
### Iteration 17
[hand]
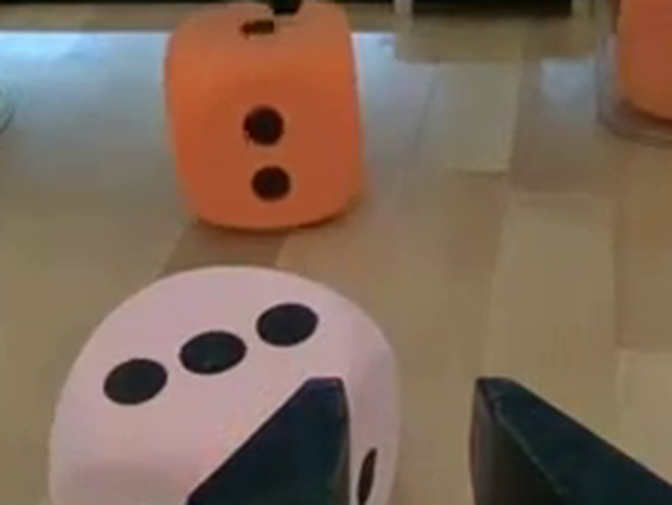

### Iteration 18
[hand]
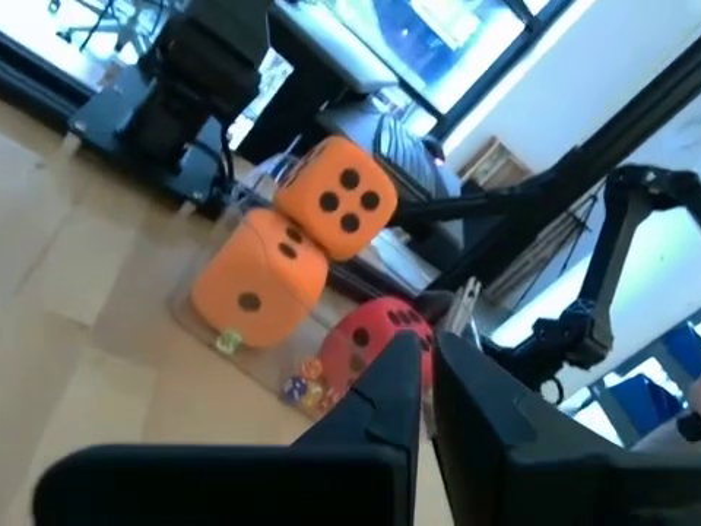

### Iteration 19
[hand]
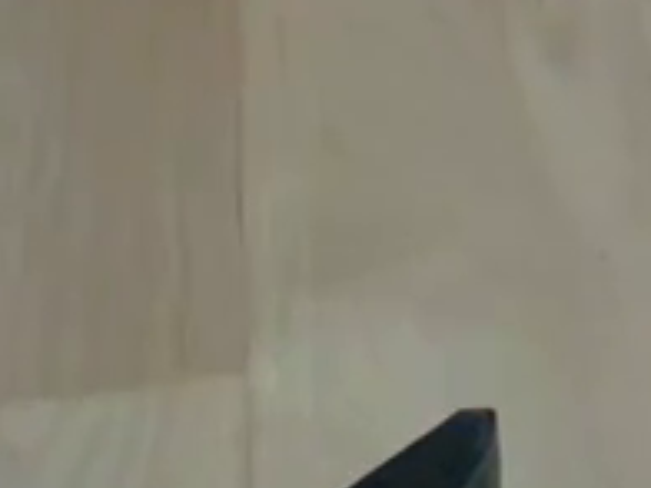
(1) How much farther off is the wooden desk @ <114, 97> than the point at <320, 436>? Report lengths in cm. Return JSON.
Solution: {"answer_cm": 4.9}
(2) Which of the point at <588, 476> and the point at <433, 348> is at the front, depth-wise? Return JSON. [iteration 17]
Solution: {"answer": "point at <588, 476>"}
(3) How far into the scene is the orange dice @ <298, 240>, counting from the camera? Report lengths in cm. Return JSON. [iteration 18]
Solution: {"answer_cm": 39.3}
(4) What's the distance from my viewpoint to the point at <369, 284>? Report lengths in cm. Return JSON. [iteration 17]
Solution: {"answer_cm": 41.7}
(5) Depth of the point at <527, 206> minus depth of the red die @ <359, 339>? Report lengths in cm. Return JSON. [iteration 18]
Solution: {"answer_cm": 10.9}
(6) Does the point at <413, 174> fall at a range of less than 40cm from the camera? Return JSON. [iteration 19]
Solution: {"answer": true}
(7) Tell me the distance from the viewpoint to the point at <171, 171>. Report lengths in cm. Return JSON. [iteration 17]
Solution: {"answer_cm": 50.8}
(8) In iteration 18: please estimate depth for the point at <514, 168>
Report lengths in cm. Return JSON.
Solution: {"answer_cm": 325.7}
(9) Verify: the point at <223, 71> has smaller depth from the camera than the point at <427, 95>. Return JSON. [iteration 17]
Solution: {"answer": true}
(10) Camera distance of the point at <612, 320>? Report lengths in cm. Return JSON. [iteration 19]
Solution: {"answer_cm": 16.2}
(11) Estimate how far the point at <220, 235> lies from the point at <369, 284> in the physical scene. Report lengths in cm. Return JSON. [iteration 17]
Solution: {"answer_cm": 8.1}
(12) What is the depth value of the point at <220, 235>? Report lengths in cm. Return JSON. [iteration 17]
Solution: {"answer_cm": 45.7}
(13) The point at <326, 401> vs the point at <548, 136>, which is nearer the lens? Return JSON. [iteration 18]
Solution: {"answer": "point at <326, 401>"}
